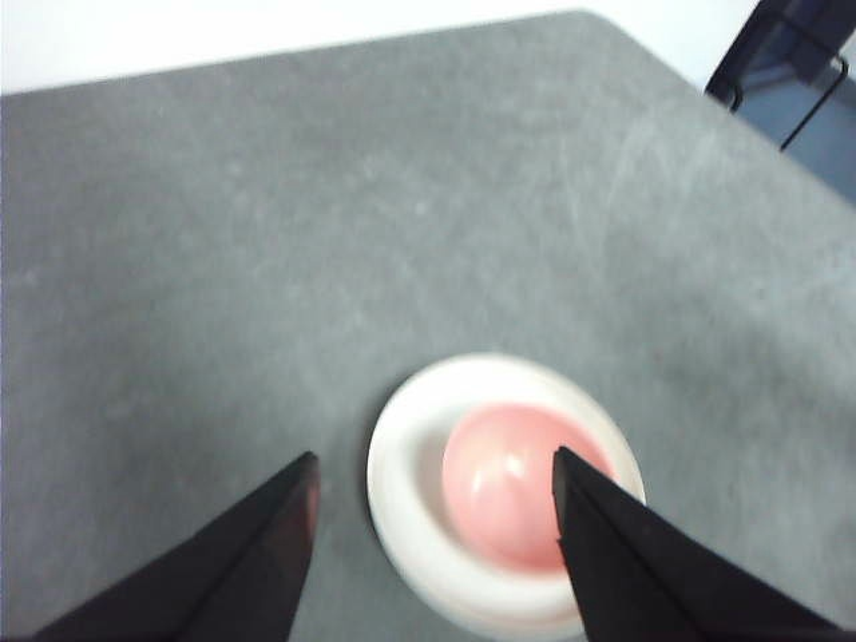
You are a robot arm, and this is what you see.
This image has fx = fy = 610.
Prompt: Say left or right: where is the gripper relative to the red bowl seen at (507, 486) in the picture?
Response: left

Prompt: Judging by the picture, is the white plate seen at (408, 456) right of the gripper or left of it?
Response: left

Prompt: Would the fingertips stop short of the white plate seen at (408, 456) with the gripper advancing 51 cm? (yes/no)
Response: No

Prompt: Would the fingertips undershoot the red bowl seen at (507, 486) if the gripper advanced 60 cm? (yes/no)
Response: No

